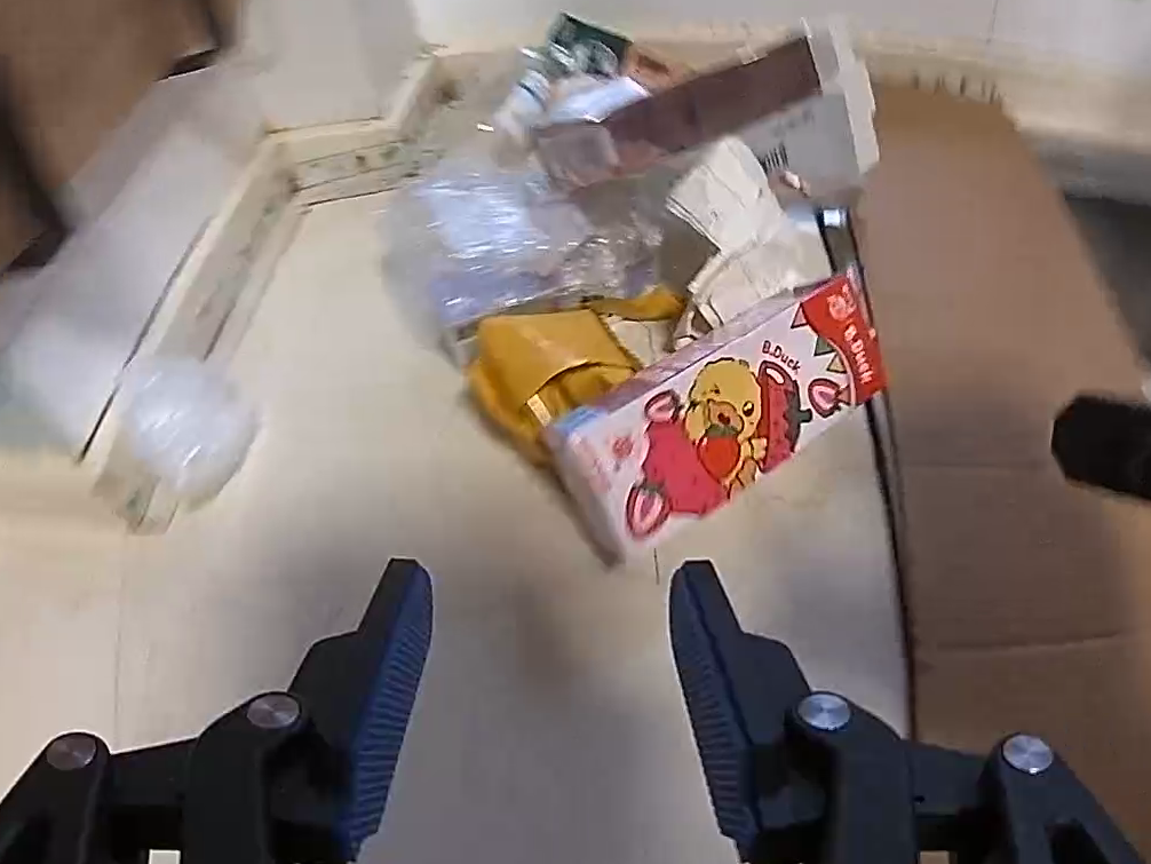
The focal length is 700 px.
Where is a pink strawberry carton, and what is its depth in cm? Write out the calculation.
Pixel: (650, 457)
Edges: (689, 346), (763, 475)
Span in pixels = sqrt((763 - 689)^2 + (475 - 346)^2) = 149 px
Real span: about 6.1 cm
Depth = focal length * real span / span in pixels = 700 * 6.1 / 149 = 28.7 cm
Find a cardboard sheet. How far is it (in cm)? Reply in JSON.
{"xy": [1057, 607], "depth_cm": 24.0}
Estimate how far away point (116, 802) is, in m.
0.061
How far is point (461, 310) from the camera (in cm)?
32.9
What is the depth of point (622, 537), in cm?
26.4
